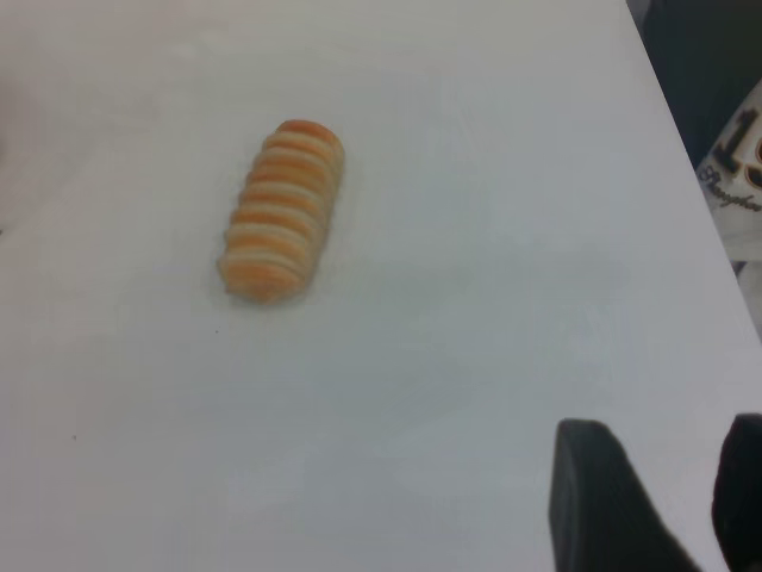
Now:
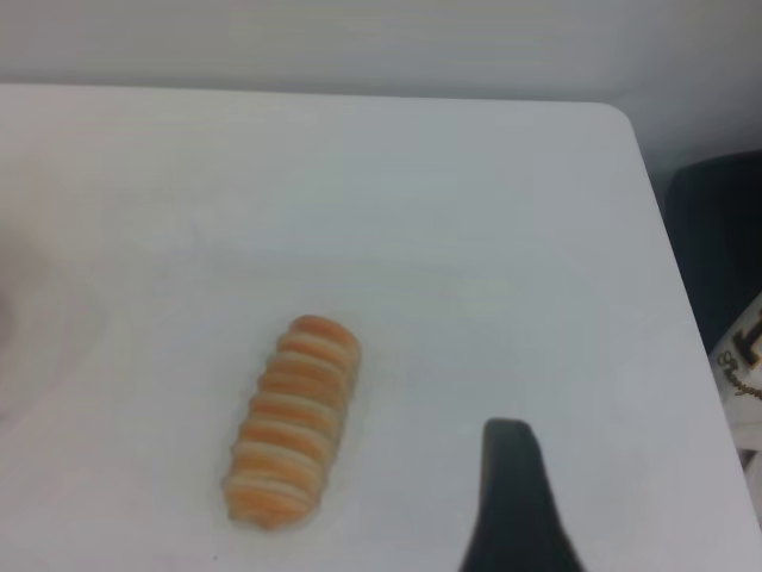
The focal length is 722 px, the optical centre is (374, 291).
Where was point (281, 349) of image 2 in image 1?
[267, 147]
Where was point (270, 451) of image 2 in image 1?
[261, 229]
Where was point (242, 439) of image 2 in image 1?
[233, 223]
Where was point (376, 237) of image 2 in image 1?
[359, 62]
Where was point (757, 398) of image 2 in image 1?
[742, 207]
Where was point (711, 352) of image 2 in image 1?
[695, 171]
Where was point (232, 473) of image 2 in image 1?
[226, 252]
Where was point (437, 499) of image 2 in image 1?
[424, 279]
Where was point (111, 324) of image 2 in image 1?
[105, 145]
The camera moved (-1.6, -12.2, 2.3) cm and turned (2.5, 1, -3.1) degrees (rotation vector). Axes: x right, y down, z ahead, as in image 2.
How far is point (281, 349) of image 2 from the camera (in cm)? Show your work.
Match in image 1: (267, 147)
Lens distortion: small
With the camera's turn undone = (267, 147) rotated by (-2.5, -1, 3.1) degrees = (262, 173)
Shift in y = 173 − 349 = -176 px
Pixels from centre = 173 − 291 = -118 px
Depth = (focal length × move down − pixels from centre × move ahead) / shift = (722 × (-12.2) − (-118) × 2.3) / (-176) = (-8808.4 − (-271.4)) / (-176) = -8537 / (-176) = 48.5 cm
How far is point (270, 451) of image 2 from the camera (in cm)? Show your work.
Match in image 1: (261, 229)
Lens distortion: small
With the camera's turn undone = (261, 229) rotated by (-2.5, -1, 3.1) degrees = (251, 254)
Shift in y = 254 − 451 = -197 px
Pixels from centre = 254 − 291 = -37 px
Depth = (focal length × move down − pixels from centre × move ahead) / shift = (722 × (-12.2) − (-37) × 2.3) / (-197) = (-8808.4 − (-85.1)) / (-197) = -8723.3 / (-197) = 44.3 cm
